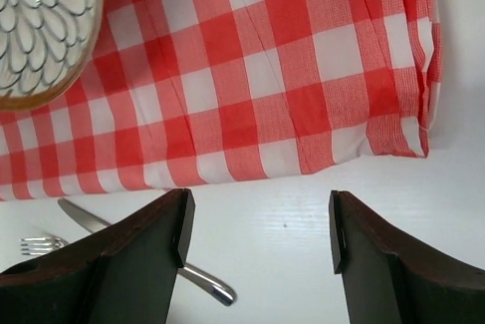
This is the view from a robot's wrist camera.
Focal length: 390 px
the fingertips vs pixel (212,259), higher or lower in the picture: Higher
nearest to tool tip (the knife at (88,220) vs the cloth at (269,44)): The cloth
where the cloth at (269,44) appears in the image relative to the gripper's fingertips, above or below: Above
